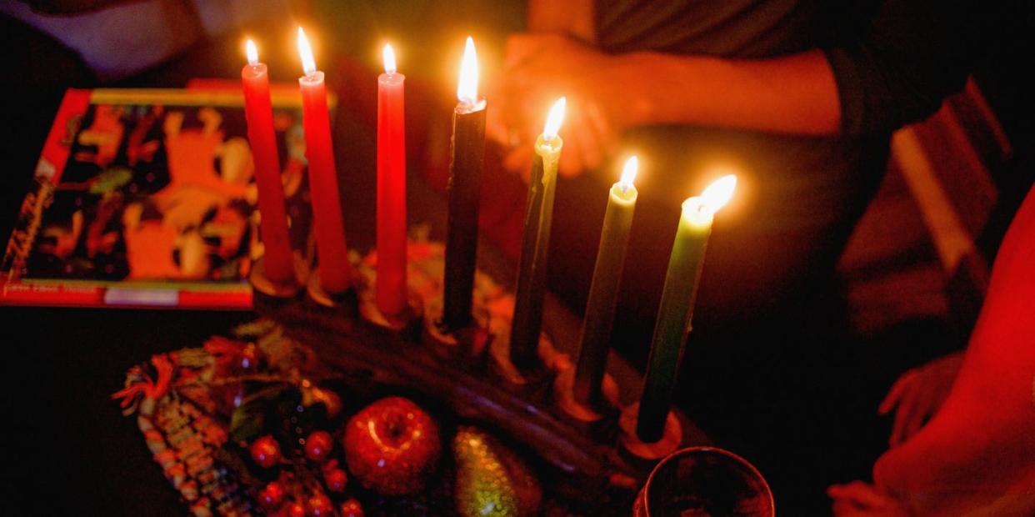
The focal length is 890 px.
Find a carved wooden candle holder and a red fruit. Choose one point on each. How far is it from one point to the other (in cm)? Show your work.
Carved wooden candle holder: at (492, 385), depth ≈ 60.5 cm
Red fruit: at (392, 447), depth ≈ 59.3 cm
Offset in the image plane ≈ 7.7 cm
Depth offset = 60.5 - 59.3 = 1.2 cm
Total distance = √(offset in the image plane² + depth offset²) = √(7.7² + 1.2²) = 7.8 cm
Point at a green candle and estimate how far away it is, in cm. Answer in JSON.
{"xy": [535, 243], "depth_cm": 52.5}
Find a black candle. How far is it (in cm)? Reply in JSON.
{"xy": [464, 195], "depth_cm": 52.6}
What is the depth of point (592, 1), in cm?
83.5
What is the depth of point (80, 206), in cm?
78.6
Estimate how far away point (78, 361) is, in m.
0.688
